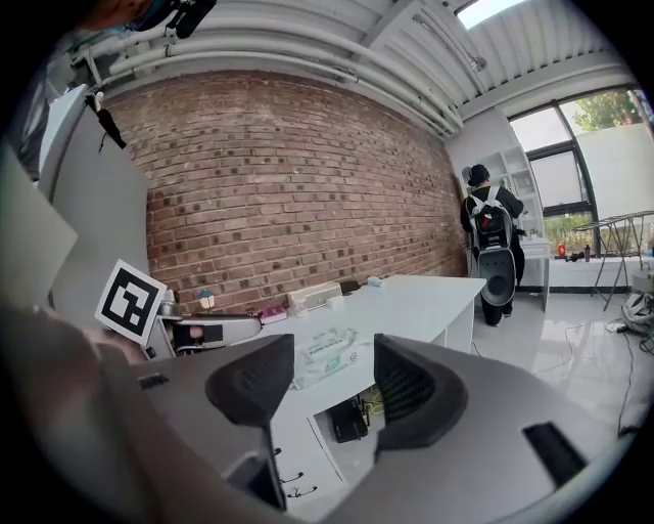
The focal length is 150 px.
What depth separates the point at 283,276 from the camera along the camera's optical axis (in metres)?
0.766

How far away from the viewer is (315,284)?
840mm

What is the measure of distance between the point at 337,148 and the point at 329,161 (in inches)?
5.67

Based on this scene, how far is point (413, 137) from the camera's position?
1415 mm

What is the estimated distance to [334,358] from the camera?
0.881 ft

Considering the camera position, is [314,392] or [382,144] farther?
[382,144]

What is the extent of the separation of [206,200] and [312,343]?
31.13 inches

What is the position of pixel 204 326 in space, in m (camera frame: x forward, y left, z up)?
(0.133, 0.139, -0.073)

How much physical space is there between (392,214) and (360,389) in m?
1.166

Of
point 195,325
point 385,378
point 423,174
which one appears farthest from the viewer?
point 423,174

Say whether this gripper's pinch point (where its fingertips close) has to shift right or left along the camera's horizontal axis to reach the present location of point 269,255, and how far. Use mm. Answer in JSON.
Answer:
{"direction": "left", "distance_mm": 304}

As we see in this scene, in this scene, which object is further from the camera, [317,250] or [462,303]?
[317,250]

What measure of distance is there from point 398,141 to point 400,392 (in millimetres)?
1854

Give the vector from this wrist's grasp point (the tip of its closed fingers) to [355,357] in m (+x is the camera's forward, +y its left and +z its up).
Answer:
(0.184, -0.056, -0.152)

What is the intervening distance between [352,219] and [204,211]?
823 mm

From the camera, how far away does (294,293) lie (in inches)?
28.75

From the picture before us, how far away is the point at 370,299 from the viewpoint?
689 millimetres

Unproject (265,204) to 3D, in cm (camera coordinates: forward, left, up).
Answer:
(73.4, 34.3, 28.7)

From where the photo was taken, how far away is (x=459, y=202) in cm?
186.6

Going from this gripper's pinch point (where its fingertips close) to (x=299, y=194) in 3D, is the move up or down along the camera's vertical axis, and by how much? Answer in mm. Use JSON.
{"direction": "up", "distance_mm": 417}

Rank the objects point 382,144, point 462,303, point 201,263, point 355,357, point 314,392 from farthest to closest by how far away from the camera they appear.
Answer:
point 382,144 > point 201,263 > point 462,303 > point 355,357 > point 314,392

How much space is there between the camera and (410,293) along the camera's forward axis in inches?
25.72

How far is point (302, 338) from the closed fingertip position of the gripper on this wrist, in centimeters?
39.1

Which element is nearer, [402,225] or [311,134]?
[311,134]

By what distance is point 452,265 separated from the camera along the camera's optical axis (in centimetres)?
159.6

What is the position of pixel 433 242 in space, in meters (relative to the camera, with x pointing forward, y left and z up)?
(1.406, -1.042, 0.183)

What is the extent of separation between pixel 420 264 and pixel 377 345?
141.6 centimetres
